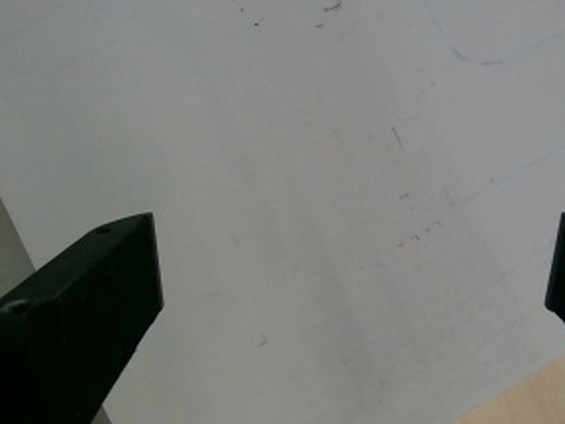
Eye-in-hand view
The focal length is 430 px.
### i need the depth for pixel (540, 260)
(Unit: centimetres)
It's roughly 27.5 cm from the lens.

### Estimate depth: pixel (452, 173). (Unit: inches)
10.9 in or so.

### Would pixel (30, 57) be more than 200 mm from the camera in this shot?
Yes

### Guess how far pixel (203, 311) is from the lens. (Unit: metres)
That's 0.267 m.

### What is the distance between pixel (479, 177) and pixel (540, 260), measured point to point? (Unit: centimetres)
About 6.9 cm, straight-line.

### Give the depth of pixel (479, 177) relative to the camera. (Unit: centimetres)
Depth: 27.7 cm.

